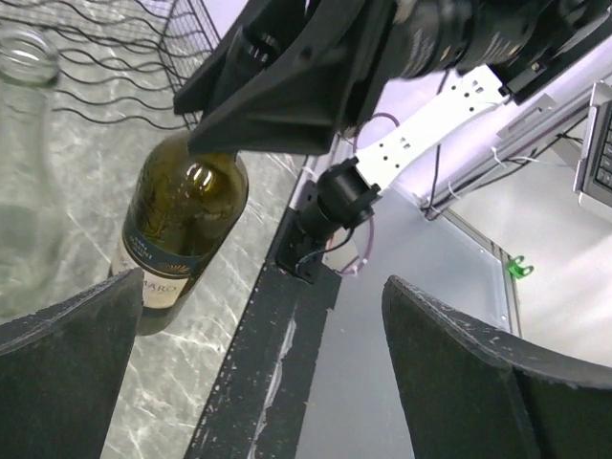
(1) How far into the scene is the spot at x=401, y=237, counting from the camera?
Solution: 81.8 cm
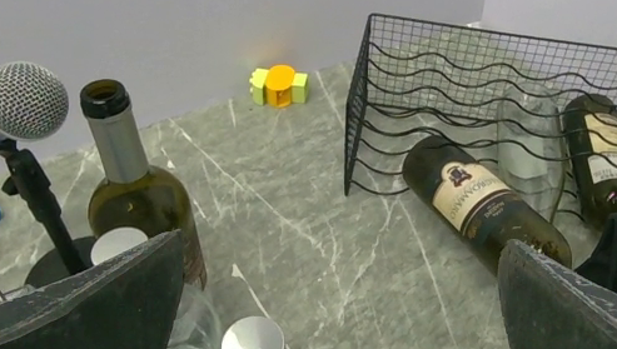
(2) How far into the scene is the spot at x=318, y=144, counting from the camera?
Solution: 75.2 cm
